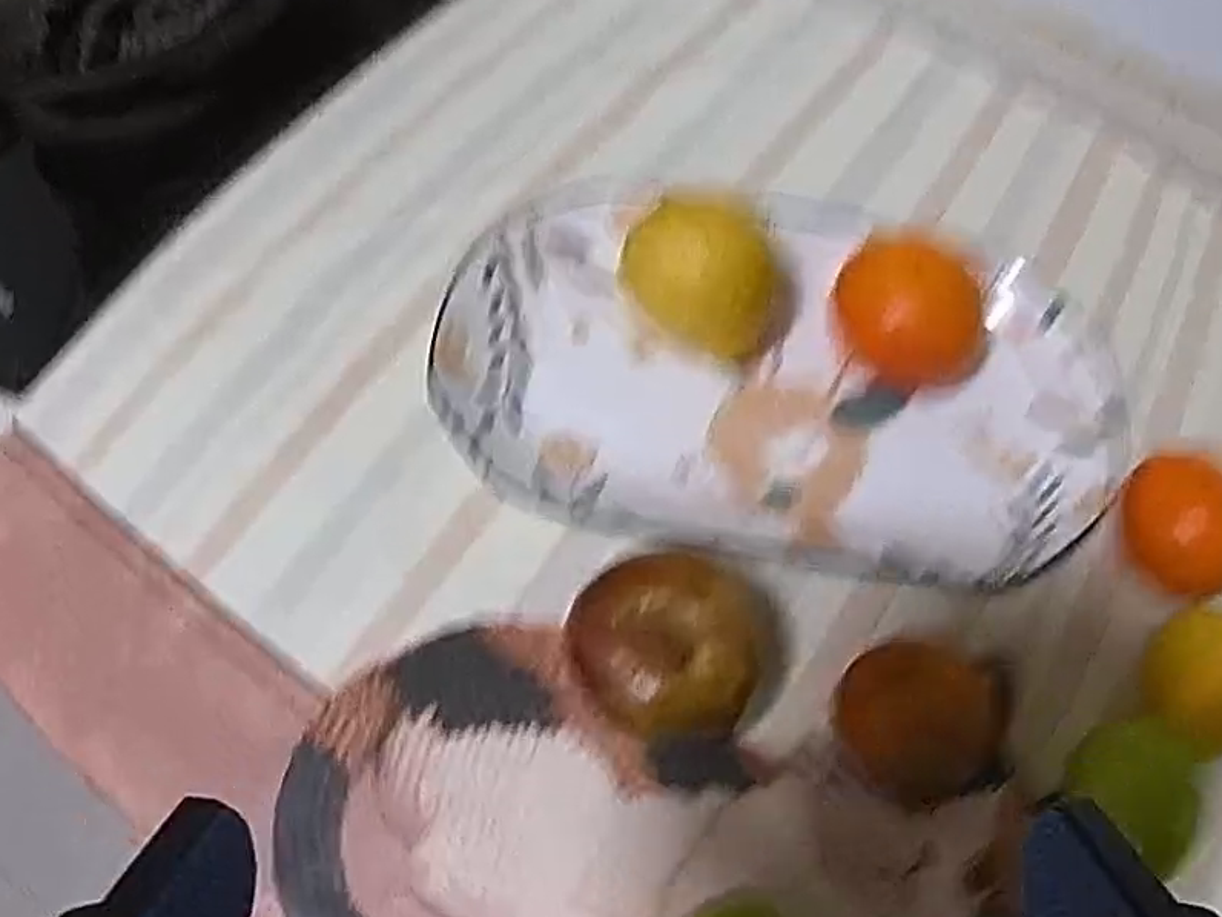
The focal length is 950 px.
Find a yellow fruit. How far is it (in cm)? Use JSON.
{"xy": [699, 272], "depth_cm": 33.9}
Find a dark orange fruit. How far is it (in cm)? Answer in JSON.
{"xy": [920, 715], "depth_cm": 28.0}
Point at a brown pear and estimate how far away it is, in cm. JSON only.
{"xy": [662, 642], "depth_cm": 28.3}
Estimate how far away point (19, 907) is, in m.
0.983
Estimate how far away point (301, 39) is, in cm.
47.8
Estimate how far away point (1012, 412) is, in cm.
37.2
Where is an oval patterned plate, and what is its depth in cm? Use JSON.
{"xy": [947, 486], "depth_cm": 35.9}
